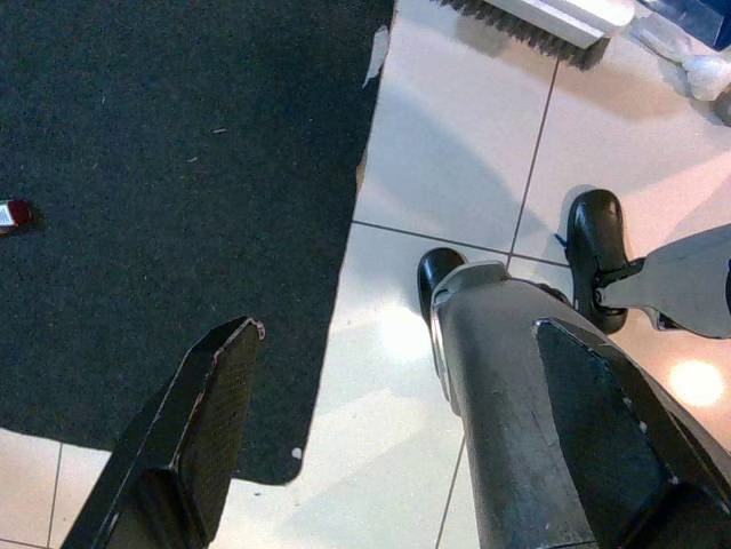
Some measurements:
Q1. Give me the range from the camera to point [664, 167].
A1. About 0.600 m.

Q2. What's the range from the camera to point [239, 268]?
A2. 0.612 m or so.

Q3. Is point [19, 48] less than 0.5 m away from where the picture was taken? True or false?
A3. False.

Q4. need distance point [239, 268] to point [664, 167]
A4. It's about 0.577 m.

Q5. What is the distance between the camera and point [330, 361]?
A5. Close to 0.625 m.

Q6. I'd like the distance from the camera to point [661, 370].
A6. I'd estimate 0.627 m.

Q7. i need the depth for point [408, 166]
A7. I'd estimate 0.599 m.

